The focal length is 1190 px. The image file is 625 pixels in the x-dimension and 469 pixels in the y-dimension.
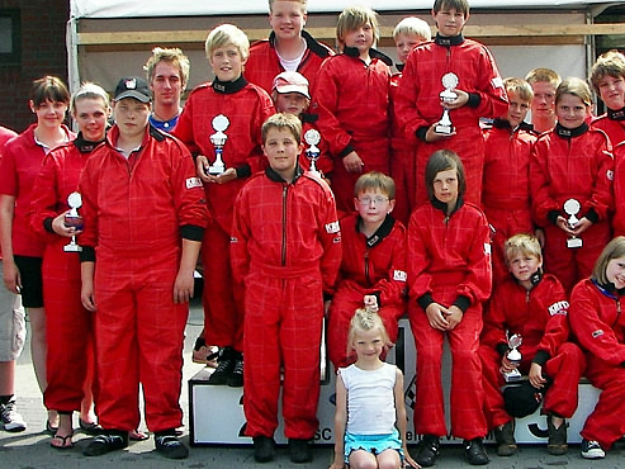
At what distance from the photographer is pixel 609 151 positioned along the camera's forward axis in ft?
23.1

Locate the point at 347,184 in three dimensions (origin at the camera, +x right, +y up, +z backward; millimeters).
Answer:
(216, 304, -7249)

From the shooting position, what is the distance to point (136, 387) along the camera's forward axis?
22.0 ft

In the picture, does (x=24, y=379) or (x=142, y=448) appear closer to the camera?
(x=142, y=448)

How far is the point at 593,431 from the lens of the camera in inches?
253

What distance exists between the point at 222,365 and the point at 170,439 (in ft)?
1.72

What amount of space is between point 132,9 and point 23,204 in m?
5.24

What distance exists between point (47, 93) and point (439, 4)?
2.37 metres

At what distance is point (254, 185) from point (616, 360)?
2.18 metres

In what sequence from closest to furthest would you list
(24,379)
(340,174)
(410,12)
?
(340,174) < (24,379) < (410,12)

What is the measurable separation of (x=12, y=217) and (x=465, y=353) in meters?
2.81

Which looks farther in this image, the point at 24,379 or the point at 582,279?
the point at 24,379

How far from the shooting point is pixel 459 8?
685cm

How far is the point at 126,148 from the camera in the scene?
662 centimetres

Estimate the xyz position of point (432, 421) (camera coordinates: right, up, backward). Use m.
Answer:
(0.64, -1.00, -6.31)

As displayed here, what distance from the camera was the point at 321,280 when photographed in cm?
649

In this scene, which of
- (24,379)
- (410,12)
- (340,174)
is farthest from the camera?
(410,12)

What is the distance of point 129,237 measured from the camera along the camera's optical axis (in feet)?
21.4

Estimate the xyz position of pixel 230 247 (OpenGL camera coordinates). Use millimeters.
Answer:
(-463, -75, -6732)

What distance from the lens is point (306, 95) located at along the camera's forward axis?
22.5 ft

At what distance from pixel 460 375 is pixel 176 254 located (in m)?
1.69

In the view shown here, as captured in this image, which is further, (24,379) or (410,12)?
(410,12)

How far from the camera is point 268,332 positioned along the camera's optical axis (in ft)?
20.9
